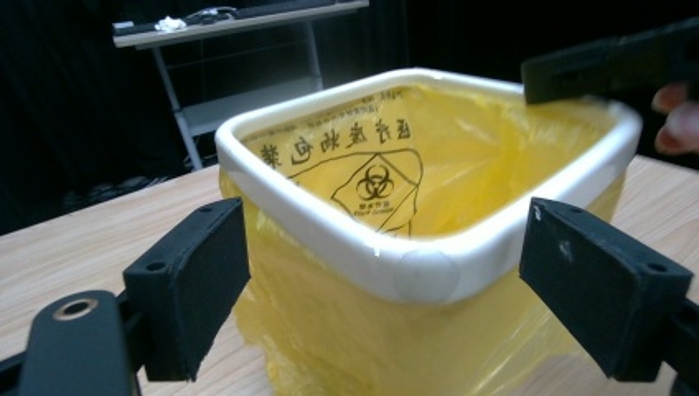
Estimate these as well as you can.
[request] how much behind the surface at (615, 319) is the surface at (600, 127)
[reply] 12.2 cm
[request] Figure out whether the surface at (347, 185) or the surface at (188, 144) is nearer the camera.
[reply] the surface at (347, 185)
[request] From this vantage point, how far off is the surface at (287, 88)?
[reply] 198.3 cm
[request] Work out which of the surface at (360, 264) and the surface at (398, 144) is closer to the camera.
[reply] the surface at (360, 264)
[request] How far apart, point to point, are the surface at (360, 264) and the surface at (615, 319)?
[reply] 6.0 cm
